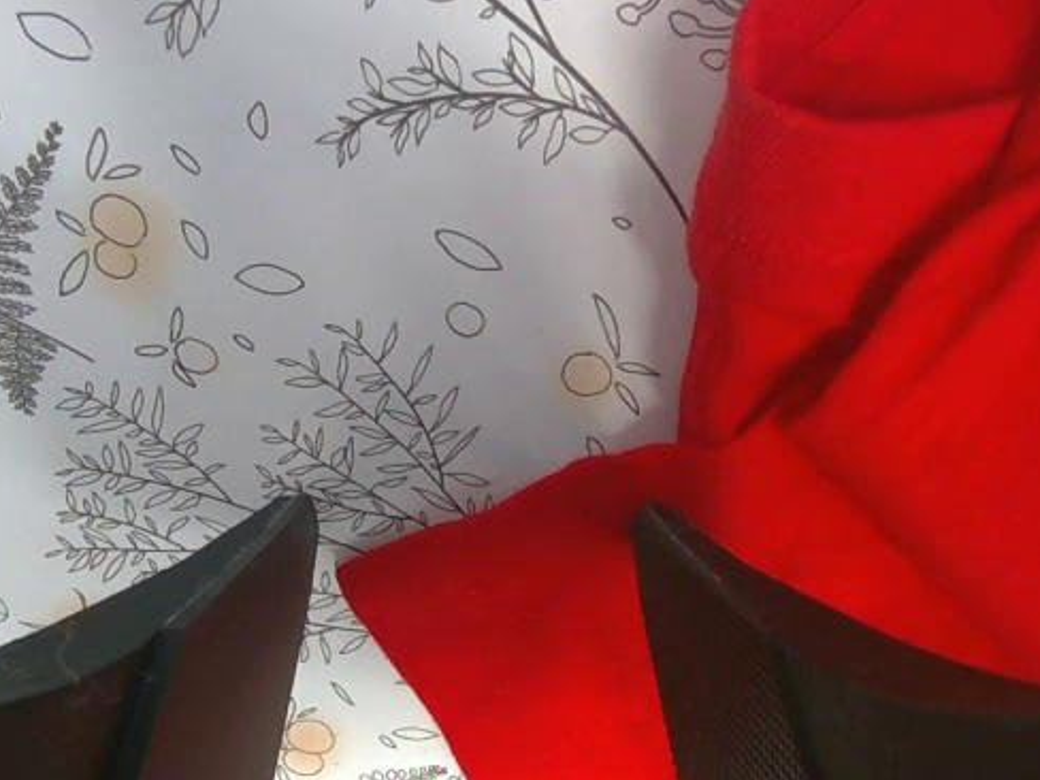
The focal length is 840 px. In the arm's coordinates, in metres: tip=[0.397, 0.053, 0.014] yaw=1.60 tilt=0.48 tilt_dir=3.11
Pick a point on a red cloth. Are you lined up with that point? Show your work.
Red cloth: pixel (962, 322)
Where the gripper would land: (467, 512)
Gap right in the image ≈ 0.071 m
Gap up in the image ≈ 0.041 m
Image right, in the arm's axes = (cos(yaw), sin(yaw)) = (cos(1.60), sin(1.60)) = (-0.029, 1.000)
Image up, in the arm's axes = (-sin(yaw), cos(yaw)) = (-1.000, -0.029)
Move = gap right · image right + gap up · image up = 0.071 · (-0.029, 1.000) + 0.041 · (-1.000, -0.029) = (-0.043, 0.070) m
Goal = tip + move = (0.397, 0.053) + (-0.043, 0.070) = (0.354, 0.123) m
Distance to move = √((-0.043)² + 0.070²) = 0.082 m
Lined up (within 0.02 m)? 0.082 ≥ 0.02, so no
